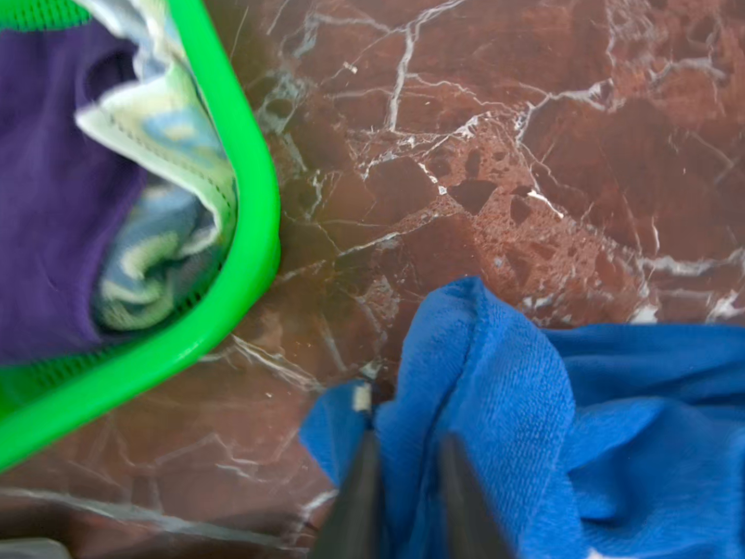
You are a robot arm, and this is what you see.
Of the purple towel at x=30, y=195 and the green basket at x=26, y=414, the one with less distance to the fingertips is the green basket.
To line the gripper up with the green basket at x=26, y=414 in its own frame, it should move 143 mm to the left and 21 mm down.
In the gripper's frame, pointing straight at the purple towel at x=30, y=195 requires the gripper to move up.
